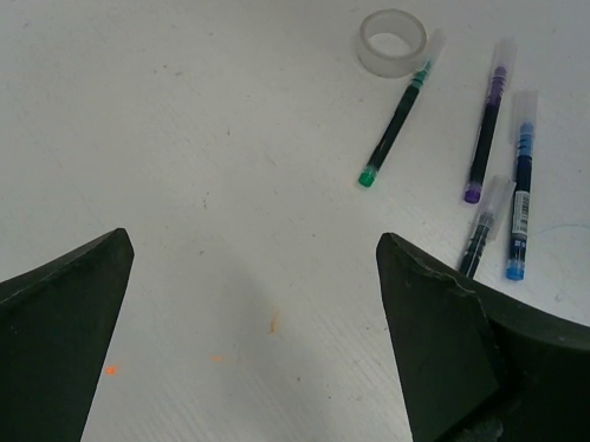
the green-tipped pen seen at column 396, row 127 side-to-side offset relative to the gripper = Right 92 mm
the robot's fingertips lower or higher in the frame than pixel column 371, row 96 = Lower
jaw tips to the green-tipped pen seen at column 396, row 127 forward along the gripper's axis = 158 mm
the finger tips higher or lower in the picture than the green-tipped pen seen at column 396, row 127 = Lower
